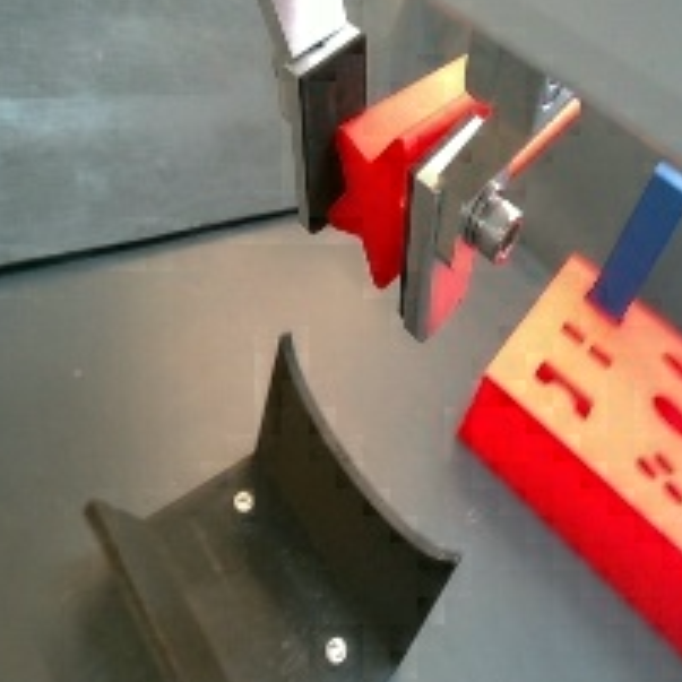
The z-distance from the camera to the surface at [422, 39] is 0.645 m.
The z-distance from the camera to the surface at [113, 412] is 0.305 m.
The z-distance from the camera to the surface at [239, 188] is 0.454 m.
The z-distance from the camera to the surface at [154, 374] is 0.331 m.
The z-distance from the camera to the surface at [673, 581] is 0.318 m.
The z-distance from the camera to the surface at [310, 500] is 0.280 m.
